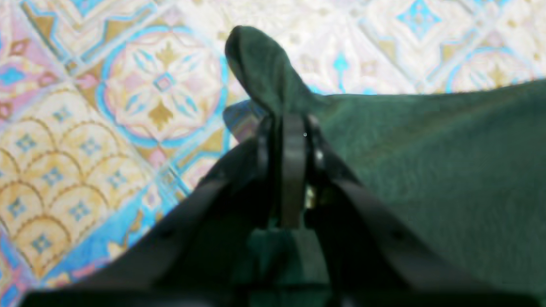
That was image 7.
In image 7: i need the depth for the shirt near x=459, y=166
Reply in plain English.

The range from the camera to the shirt near x=459, y=166 is 0.17 meters.

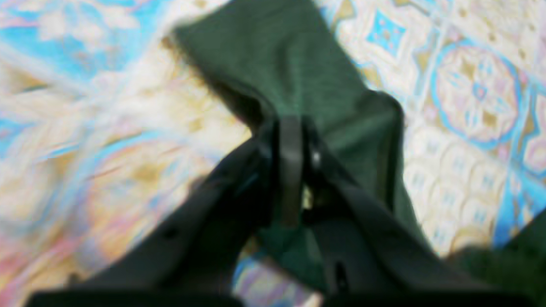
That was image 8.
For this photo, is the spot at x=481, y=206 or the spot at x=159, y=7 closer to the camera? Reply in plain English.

Comparing how far the spot at x=481, y=206 and the spot at x=159, y=7 are from the camera, the nearer is the spot at x=159, y=7.

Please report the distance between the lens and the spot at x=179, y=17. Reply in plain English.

Relative to the camera, the spot at x=179, y=17 sits at a depth of 0.17 meters.

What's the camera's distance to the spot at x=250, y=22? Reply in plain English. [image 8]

From where the picture was taken, the spot at x=250, y=22 is about 0.17 meters away.

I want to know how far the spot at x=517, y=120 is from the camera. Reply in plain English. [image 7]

Measured from the camera, the spot at x=517, y=120 is 0.18 meters away.

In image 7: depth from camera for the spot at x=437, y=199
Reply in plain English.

The camera is separated from the spot at x=437, y=199 by 0.17 meters.

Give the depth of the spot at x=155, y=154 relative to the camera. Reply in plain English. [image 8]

From where the picture was taken, the spot at x=155, y=154 is about 0.16 meters away.

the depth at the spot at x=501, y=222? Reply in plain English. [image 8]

By my estimate, the spot at x=501, y=222 is 0.20 meters from the camera.

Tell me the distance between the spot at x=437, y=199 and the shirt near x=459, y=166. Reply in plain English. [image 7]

A string stretched from the spot at x=437, y=199 to the shirt near x=459, y=166 would measure 0.03 meters.

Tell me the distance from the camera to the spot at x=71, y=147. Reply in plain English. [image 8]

Relative to the camera, the spot at x=71, y=147 sits at a depth of 0.15 meters.

